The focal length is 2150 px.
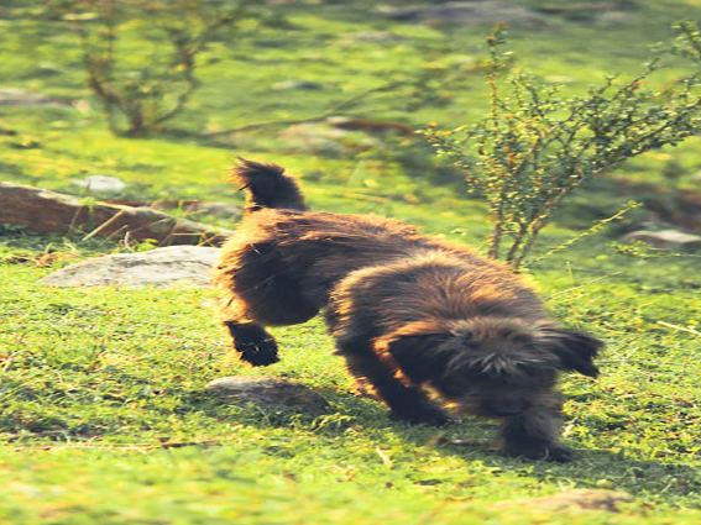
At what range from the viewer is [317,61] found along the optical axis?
95.5 feet

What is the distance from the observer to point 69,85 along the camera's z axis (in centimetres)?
2715

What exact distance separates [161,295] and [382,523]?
7575 millimetres

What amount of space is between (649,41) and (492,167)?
15746mm

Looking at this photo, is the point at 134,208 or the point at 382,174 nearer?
the point at 134,208

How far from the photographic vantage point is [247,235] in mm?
11879

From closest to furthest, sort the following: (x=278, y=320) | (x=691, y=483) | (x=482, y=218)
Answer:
(x=691, y=483), (x=278, y=320), (x=482, y=218)

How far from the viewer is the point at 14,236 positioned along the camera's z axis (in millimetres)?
16482

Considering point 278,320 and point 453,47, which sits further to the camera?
point 453,47

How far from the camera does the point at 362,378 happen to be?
10.7 meters

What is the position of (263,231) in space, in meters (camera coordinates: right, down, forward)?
(-0.47, -0.17, 11.72)

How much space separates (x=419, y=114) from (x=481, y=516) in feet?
57.1

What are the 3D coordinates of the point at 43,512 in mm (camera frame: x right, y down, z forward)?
(-897, 730, 6279)

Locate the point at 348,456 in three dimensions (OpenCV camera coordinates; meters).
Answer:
(-0.01, 0.84, 9.25)

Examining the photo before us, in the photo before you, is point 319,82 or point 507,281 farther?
point 319,82

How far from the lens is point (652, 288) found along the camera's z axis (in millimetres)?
16517

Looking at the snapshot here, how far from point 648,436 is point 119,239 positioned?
7.02m

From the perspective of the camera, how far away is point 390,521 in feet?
22.6

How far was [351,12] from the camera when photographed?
34001 mm

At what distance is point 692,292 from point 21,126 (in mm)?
9487

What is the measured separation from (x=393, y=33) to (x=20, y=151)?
10.9 m

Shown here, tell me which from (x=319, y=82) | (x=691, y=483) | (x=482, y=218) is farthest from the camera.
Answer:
(x=319, y=82)

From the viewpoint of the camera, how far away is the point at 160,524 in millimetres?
6168
